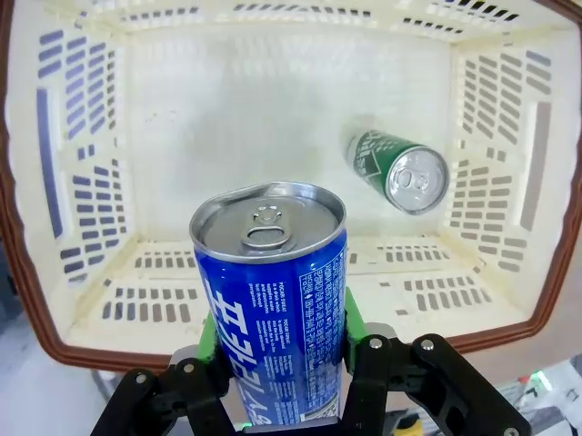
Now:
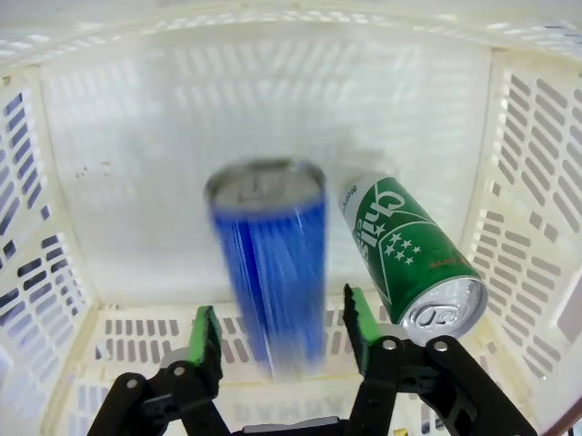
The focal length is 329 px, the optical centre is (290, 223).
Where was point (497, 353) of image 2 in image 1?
[481, 272]
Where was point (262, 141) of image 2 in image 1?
[290, 102]
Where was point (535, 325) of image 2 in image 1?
[502, 230]
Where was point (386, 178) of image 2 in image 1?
[377, 130]
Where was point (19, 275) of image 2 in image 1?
[94, 172]
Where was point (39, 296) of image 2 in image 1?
[102, 198]
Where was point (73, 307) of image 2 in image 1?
[122, 225]
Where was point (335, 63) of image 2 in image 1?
[341, 52]
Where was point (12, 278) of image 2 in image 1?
[88, 170]
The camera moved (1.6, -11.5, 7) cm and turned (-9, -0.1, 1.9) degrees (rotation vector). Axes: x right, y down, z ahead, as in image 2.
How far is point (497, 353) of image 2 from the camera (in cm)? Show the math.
Match in image 1: (481, 272)
Lens distortion: too large to triangulate
Depth by eye ≈ 22.6 cm
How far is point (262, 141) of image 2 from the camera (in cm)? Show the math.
Match in image 1: (290, 102)
Lens distortion: too large to triangulate
Depth by eye ≈ 23.1 cm
